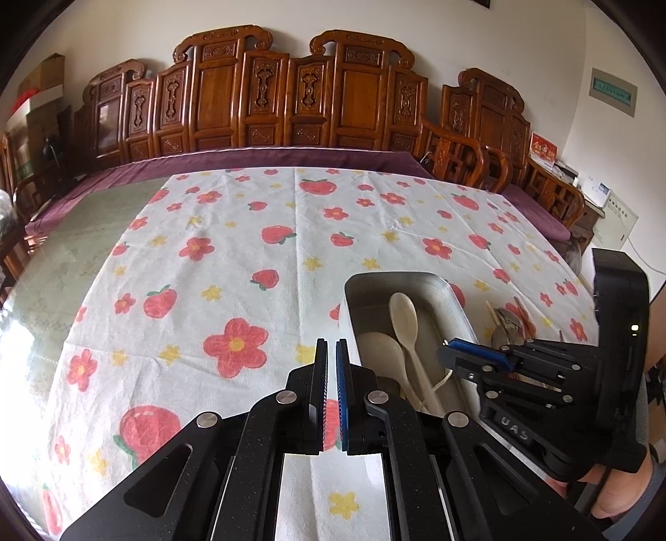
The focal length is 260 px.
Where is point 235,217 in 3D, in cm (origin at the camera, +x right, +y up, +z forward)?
(-16.8, 9.2, 41.3)

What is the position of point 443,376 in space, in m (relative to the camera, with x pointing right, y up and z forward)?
(0.118, -0.111, 0.237)

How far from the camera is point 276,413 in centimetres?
7.0

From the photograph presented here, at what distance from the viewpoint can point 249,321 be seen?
0.27m

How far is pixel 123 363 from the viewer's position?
19.8cm

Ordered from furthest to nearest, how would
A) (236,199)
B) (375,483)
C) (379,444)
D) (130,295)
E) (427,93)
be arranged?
(427,93) > (236,199) > (130,295) > (375,483) > (379,444)

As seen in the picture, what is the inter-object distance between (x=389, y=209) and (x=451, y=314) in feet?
0.94

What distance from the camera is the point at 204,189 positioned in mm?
490

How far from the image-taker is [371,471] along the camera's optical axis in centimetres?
15.9

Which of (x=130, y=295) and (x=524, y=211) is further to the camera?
(x=524, y=211)

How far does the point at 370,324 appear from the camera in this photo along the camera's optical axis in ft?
0.92

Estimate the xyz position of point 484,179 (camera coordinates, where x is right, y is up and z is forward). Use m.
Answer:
(0.528, 0.326, 0.744)

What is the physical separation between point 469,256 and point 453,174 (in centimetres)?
66.6

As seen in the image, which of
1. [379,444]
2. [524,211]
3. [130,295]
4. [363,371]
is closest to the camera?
[379,444]

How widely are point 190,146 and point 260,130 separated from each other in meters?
0.37

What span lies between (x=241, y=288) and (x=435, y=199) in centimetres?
48.3

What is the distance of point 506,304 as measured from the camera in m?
0.33

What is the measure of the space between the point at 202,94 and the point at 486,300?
54.64 inches

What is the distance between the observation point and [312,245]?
0.37 meters

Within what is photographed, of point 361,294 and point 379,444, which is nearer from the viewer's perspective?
point 379,444

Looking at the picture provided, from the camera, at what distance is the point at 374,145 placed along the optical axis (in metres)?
1.17

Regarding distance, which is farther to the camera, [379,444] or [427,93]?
[427,93]

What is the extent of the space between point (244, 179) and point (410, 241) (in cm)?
38.6
